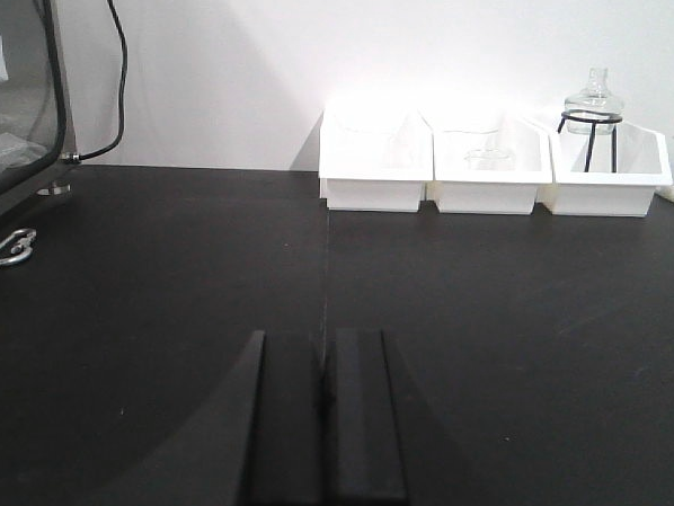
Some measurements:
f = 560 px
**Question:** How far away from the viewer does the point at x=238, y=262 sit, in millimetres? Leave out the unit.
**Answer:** 610

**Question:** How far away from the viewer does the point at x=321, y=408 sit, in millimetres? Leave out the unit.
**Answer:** 93

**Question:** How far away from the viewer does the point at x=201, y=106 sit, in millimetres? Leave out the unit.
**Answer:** 912

